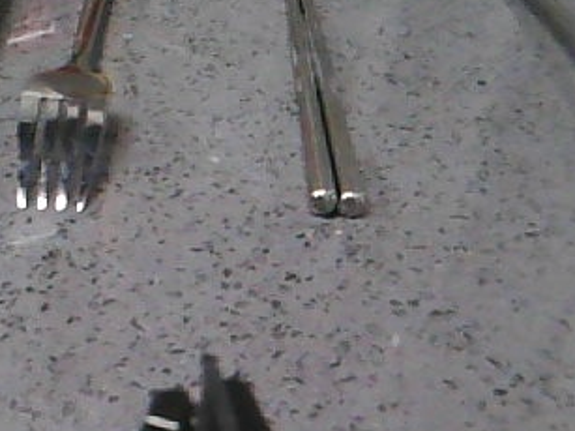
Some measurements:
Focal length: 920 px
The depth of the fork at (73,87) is 24 cm.
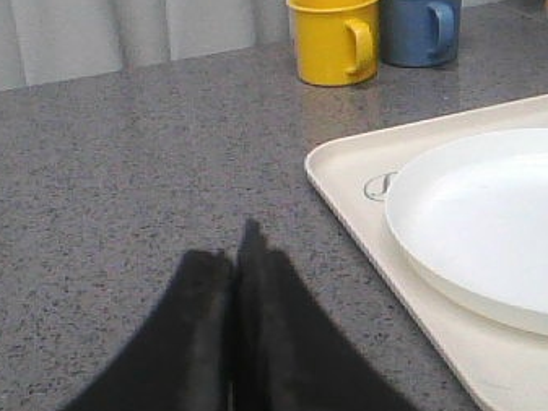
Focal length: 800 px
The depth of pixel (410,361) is 37 cm.
